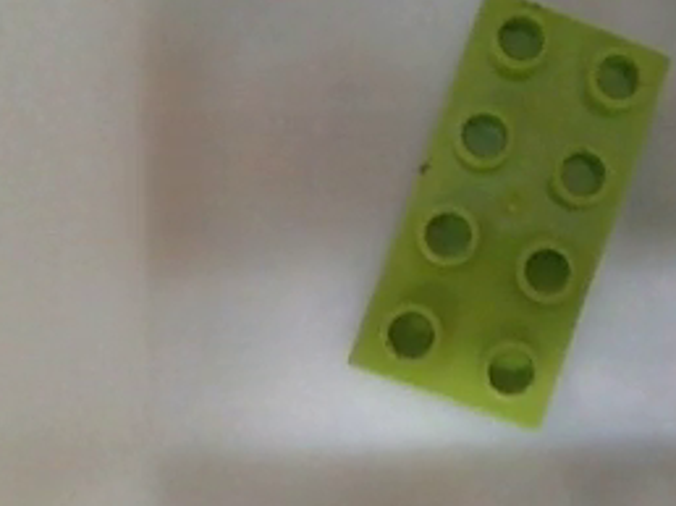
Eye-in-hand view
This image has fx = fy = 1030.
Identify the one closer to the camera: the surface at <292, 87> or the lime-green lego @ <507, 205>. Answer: lime-green lego @ <507, 205>
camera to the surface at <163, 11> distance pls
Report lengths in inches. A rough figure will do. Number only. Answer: 7
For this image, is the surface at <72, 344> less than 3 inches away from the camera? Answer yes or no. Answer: no
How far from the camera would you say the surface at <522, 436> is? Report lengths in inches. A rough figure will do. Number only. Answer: 7
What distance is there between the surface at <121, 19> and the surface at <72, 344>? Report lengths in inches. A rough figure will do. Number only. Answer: 2
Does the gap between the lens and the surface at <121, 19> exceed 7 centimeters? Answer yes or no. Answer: yes
